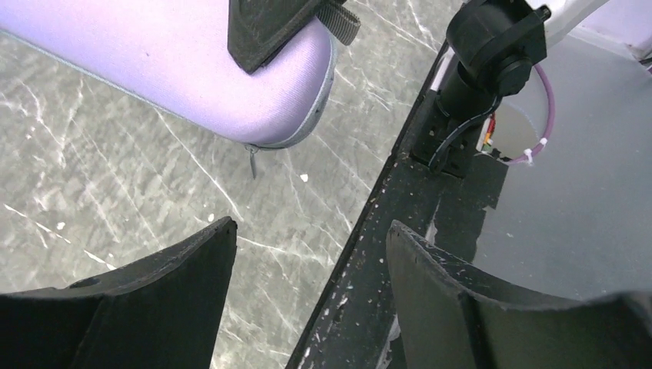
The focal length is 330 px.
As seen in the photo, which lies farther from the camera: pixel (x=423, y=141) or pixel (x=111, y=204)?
Pixel (x=423, y=141).
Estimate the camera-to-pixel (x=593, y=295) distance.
~0.334 m.
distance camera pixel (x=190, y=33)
~0.131 m.
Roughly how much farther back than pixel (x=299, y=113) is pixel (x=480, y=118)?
~0.249 m.
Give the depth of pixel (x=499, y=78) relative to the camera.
~0.314 m.
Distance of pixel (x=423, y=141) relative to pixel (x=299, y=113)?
~0.283 m.
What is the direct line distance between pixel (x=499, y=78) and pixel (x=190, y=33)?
~0.289 m.
